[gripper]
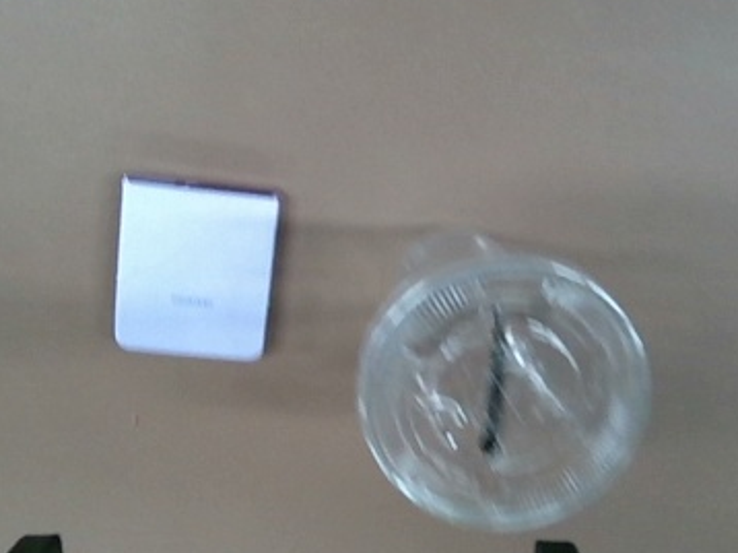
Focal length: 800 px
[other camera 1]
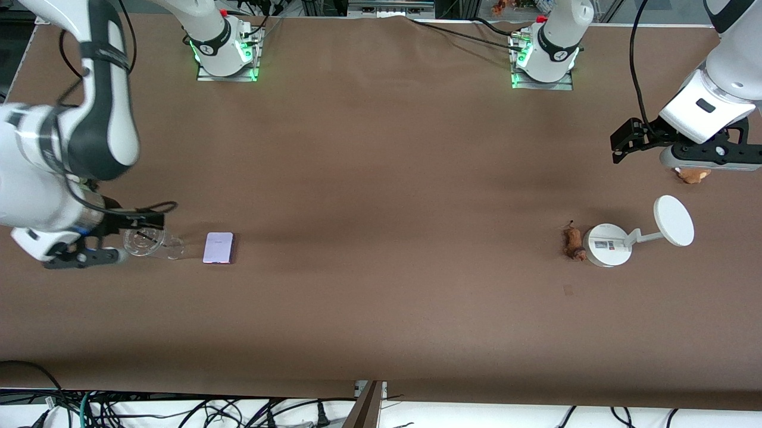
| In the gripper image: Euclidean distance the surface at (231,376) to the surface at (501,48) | 8.5 in |
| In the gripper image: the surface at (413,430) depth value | 10.9 in |
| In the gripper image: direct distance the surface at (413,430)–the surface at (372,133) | 6.6 in |
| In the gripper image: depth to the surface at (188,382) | 16.6 in |
